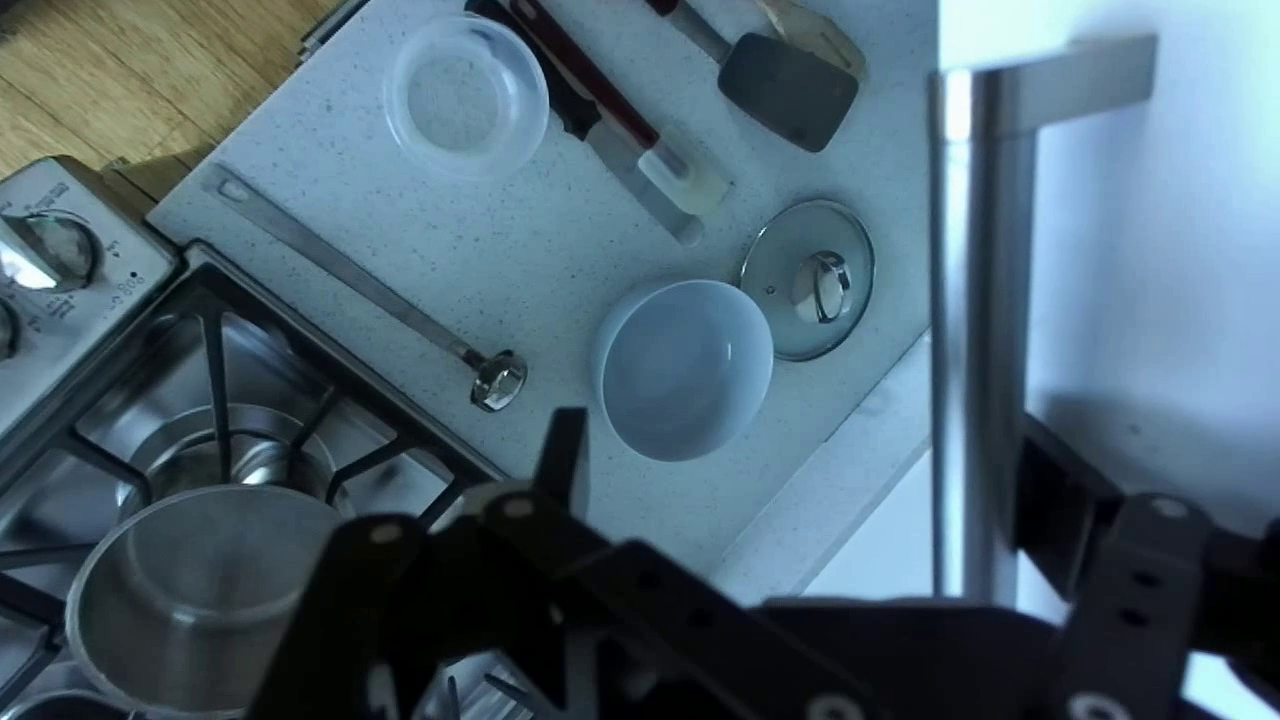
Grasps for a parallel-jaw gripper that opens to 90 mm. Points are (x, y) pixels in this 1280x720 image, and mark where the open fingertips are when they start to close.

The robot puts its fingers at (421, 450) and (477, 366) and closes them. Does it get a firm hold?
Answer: No

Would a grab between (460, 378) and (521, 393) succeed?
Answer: Yes

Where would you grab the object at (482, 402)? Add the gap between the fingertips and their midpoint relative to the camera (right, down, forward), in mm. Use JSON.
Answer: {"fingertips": [[469, 352], [523, 397]], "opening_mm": 67, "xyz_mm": [-131, 12, 647]}

